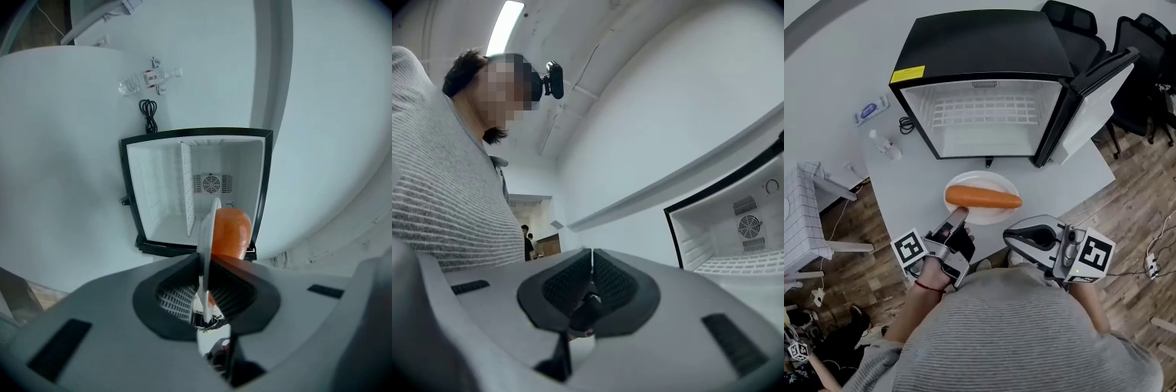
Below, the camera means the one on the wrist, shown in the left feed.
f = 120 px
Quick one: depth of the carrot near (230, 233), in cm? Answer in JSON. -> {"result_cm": 10.8}
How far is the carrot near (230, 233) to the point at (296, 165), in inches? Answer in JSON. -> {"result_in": 39.5}
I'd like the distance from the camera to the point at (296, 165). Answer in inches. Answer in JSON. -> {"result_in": 27.7}
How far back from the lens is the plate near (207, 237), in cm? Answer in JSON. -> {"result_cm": 10.2}
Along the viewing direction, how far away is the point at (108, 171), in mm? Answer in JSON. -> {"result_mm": 309}
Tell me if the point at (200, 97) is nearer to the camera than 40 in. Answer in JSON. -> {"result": true}
